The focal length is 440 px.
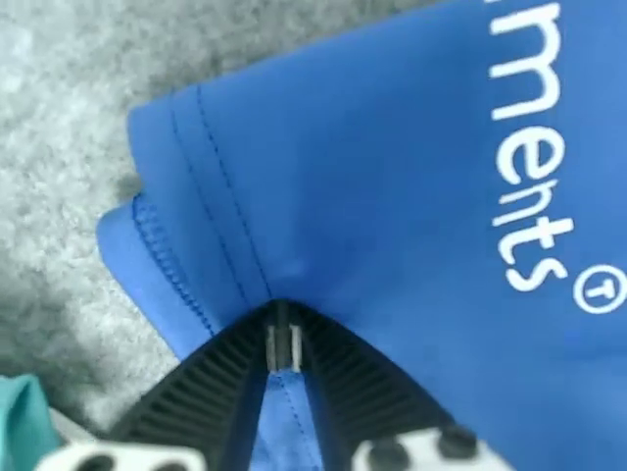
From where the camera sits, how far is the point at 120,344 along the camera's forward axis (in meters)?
0.13

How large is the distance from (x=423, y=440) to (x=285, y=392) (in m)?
0.06

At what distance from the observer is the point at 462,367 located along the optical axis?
4.82 inches

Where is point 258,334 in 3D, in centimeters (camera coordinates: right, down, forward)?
(-1.3, 2.4, 10.8)

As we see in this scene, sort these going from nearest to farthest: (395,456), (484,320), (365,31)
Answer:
(395,456) → (365,31) → (484,320)

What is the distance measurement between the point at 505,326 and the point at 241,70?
9.3 cm

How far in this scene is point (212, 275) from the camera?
110mm

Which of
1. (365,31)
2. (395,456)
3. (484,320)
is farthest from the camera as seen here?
(484,320)

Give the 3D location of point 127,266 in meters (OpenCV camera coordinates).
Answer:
(-0.044, 0.007, 0.106)

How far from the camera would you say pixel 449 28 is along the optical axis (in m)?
0.09

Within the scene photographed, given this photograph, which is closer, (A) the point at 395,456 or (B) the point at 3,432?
(A) the point at 395,456

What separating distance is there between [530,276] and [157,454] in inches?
3.72

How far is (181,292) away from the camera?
11.0cm

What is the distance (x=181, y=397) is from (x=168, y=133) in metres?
0.06

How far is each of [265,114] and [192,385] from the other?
2.36 inches

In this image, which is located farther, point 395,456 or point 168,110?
point 168,110

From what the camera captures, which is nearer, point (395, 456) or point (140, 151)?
point (395, 456)

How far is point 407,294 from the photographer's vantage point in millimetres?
115

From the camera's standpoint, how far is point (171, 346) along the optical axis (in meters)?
0.12

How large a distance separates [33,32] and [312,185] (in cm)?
7.0

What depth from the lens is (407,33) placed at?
0.09 meters

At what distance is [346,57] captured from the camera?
9.5 centimetres

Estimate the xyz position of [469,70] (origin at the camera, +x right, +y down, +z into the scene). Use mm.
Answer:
(34, -36, 95)
